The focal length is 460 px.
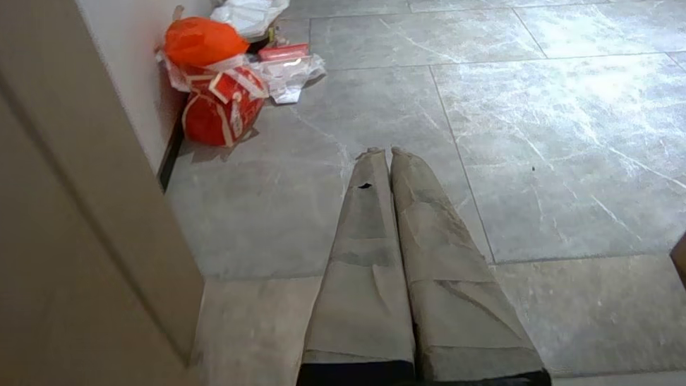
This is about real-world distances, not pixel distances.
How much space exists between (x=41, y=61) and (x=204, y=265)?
1.978 feet

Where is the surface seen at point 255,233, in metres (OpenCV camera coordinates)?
(-0.200, 0.094, 1.054)

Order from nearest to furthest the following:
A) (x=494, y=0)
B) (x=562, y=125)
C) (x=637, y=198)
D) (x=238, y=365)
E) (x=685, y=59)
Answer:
(x=238, y=365) → (x=637, y=198) → (x=562, y=125) → (x=685, y=59) → (x=494, y=0)

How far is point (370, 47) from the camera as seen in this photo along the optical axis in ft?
5.41

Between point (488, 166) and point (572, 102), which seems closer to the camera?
point (488, 166)

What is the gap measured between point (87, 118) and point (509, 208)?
2.899 ft

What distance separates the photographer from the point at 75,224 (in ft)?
1.48

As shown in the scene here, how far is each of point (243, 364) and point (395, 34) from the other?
1.32 meters

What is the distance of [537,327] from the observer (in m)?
0.86

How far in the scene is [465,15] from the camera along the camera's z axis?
5.926 feet

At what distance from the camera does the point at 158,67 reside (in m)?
1.20

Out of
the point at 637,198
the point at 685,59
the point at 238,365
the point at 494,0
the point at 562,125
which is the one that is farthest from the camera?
the point at 494,0

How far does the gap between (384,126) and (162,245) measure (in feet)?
2.47

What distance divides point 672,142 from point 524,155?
0.41 m

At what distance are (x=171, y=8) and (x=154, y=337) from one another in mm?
1059

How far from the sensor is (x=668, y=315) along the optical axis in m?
0.87

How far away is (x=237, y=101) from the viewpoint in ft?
3.85

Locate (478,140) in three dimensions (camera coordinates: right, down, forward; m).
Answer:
(0.374, -0.146, 1.258)

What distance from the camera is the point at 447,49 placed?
5.315ft

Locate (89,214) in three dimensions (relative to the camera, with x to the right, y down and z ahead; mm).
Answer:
(-297, 26, 537)

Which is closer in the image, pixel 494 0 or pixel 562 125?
pixel 562 125

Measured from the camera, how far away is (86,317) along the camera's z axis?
17.95 inches
